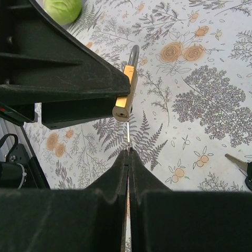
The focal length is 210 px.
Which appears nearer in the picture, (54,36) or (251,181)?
(54,36)

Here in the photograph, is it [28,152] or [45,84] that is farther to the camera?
[28,152]

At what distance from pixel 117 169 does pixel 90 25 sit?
508 mm

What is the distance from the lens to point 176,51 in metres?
0.335

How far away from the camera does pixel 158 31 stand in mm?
375

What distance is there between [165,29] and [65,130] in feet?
0.908

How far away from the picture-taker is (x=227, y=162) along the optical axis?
0.237m

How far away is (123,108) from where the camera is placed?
13.9 centimetres

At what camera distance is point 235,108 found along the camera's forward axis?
252mm

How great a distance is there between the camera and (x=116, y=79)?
5.28 inches

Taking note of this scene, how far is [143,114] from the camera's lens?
33.3 cm

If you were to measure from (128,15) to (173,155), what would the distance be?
0.328 m

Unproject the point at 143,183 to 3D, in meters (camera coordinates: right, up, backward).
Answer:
(0.007, -0.024, -0.086)

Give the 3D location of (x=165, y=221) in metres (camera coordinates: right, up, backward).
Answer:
(0.006, -0.015, -0.031)

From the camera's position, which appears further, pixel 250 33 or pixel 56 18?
pixel 56 18

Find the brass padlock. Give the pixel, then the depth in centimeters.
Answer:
(123, 105), 13.7 centimeters

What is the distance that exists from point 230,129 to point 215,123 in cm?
2.0

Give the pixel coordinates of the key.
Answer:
(128,137)

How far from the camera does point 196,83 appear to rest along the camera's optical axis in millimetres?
295
